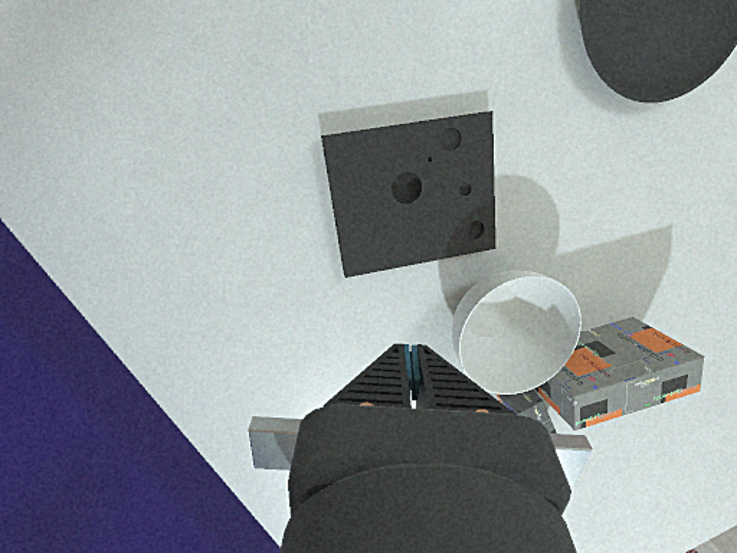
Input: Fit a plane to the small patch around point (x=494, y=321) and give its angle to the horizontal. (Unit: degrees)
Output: 0
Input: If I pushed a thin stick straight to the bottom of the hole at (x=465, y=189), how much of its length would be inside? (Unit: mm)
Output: 6
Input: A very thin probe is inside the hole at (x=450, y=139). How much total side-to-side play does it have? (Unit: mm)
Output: 20
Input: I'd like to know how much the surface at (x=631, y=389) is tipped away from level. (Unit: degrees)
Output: 0
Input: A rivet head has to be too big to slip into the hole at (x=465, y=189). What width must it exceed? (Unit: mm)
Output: 12
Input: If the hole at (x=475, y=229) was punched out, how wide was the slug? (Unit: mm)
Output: 19
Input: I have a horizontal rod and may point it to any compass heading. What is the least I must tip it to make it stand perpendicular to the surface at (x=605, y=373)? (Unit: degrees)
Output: 0
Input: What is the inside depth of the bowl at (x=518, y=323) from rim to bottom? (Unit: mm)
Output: 64
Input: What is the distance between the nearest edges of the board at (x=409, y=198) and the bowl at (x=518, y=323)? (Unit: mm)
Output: 25
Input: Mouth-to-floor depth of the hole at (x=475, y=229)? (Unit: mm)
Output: 8
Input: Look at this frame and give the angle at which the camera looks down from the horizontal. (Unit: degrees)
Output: 67
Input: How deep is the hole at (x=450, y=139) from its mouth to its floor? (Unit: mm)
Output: 5
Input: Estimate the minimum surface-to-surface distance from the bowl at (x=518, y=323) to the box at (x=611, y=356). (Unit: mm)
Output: 7
